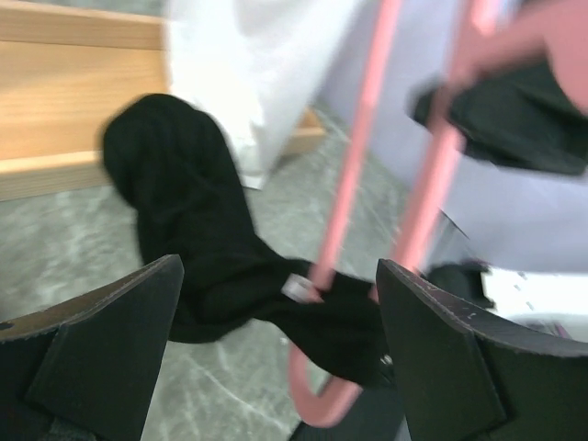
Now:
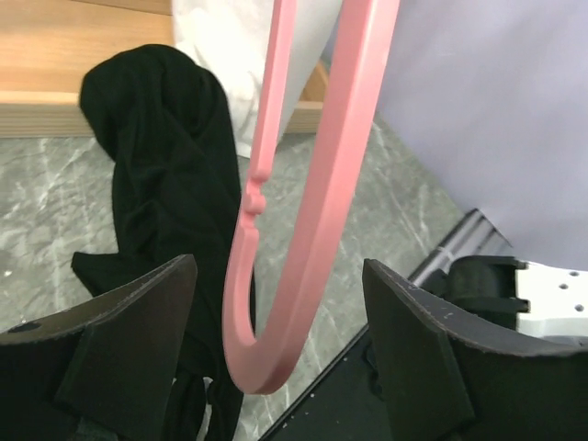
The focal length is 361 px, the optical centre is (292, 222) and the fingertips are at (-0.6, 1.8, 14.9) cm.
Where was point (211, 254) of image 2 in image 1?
[230, 284]
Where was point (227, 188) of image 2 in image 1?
[241, 220]
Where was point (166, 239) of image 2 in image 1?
[189, 275]
